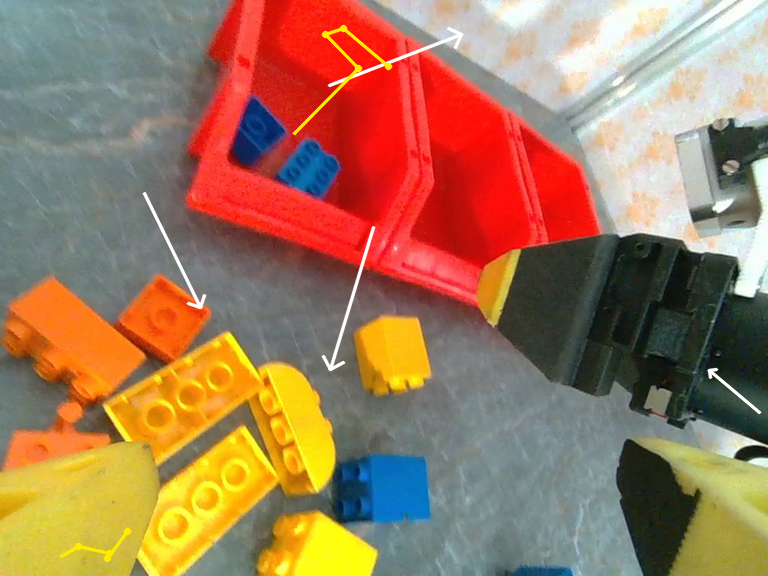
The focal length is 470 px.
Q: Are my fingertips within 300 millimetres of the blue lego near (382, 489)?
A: yes
